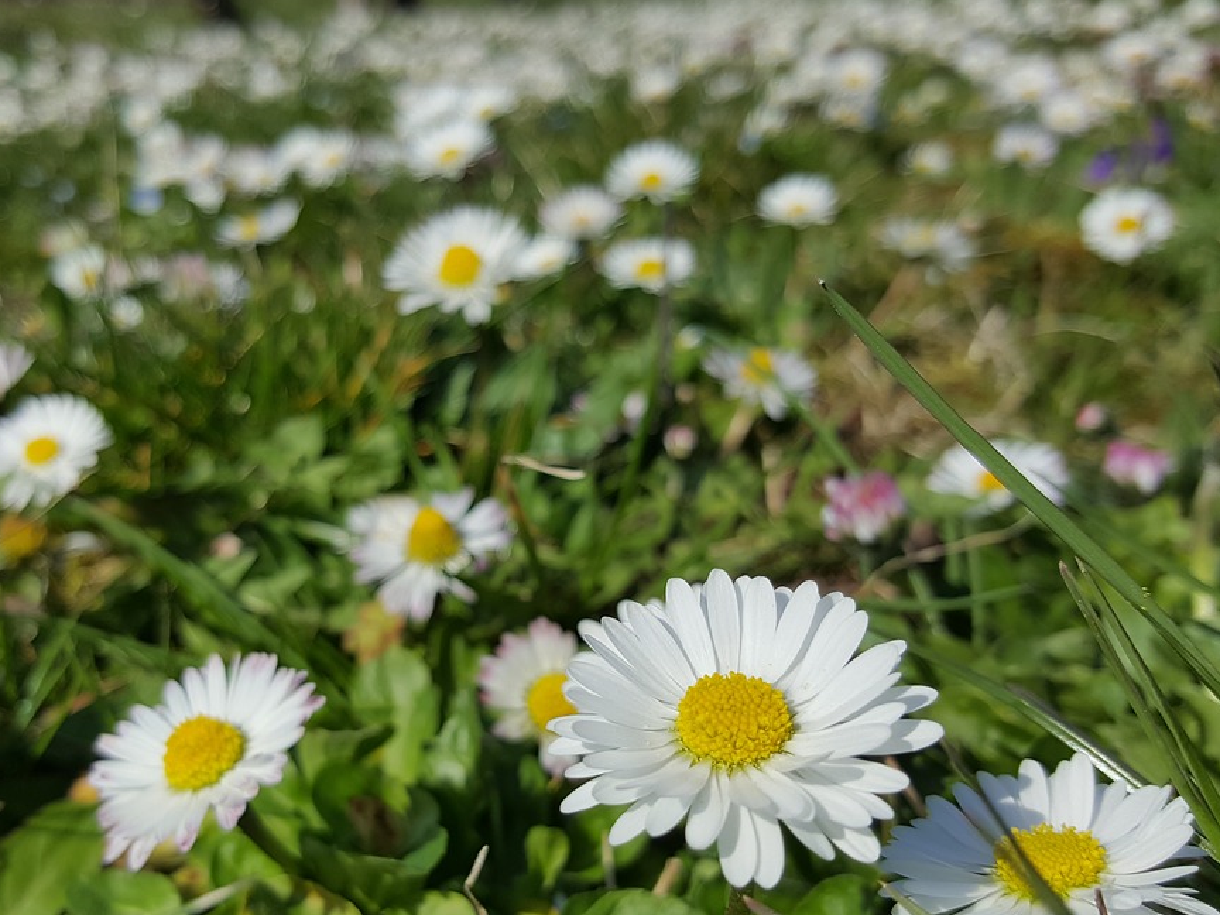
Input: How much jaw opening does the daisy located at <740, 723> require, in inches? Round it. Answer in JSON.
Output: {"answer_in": 1}
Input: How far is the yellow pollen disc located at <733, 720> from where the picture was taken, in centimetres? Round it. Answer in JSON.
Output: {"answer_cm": 8}
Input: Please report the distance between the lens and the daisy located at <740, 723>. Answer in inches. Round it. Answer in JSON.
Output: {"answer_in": 3}
